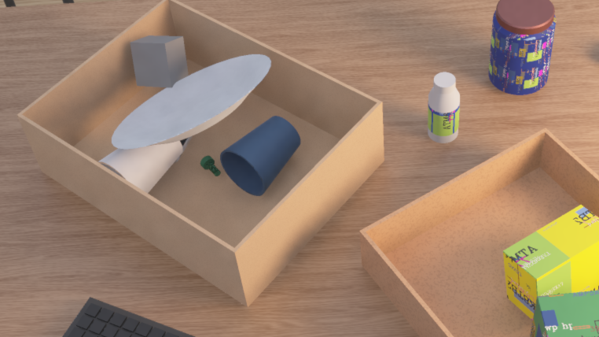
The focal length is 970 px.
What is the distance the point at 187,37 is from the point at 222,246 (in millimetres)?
461

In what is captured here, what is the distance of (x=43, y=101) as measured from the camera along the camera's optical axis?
4.482 ft

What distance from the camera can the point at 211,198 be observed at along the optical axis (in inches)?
53.88

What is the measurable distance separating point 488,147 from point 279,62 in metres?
0.323

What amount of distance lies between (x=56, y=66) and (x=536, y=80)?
75.8 centimetres

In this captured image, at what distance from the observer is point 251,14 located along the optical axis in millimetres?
1622

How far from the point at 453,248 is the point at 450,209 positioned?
0.053 m

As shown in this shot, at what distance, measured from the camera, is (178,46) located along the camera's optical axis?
143.3 cm

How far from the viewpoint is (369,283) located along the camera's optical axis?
4.124 ft

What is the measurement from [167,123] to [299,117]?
0.688 ft

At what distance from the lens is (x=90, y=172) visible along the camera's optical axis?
1.304 metres

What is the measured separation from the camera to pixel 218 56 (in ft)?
4.892

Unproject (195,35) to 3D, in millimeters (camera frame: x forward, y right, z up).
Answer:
(1497, -160, 203)

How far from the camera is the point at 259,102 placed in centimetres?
148.3

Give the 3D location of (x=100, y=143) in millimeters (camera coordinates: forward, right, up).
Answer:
(1456, -296, 37)

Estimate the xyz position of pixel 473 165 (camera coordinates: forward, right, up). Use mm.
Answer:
(1369, 245, 4)

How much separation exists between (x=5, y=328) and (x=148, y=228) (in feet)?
0.723

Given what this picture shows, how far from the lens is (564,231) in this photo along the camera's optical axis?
3.859 ft
